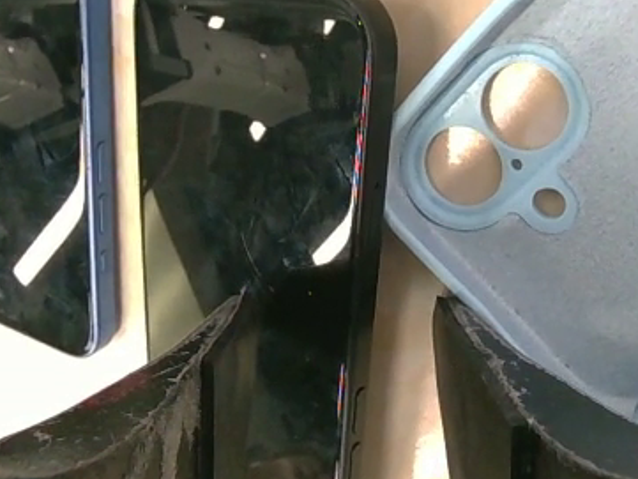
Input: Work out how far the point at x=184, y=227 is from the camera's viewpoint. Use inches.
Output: About 6.4 in.
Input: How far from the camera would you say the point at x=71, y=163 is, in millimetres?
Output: About 184 mm.
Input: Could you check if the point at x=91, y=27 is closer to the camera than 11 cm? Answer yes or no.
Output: No.
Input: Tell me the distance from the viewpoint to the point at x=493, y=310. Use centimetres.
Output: About 14.0 cm.
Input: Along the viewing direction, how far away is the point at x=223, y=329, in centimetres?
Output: About 12.2 cm.
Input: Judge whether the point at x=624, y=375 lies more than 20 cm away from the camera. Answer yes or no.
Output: No.
